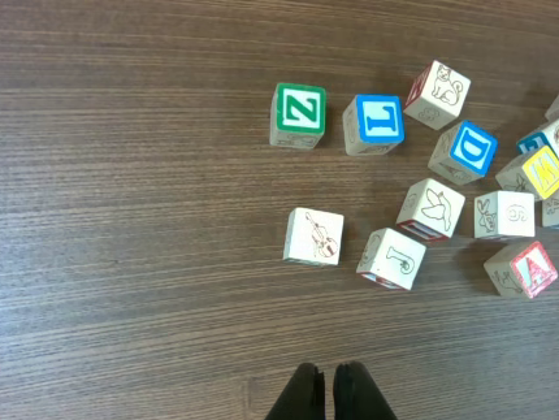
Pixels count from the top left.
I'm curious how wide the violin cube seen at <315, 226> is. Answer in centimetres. 3.2
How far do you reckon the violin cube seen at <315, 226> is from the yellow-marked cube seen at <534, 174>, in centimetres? 16.1
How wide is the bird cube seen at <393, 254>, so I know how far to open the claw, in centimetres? 3.5
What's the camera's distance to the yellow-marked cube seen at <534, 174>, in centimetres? 29.3
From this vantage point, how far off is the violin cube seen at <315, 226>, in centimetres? 25.1
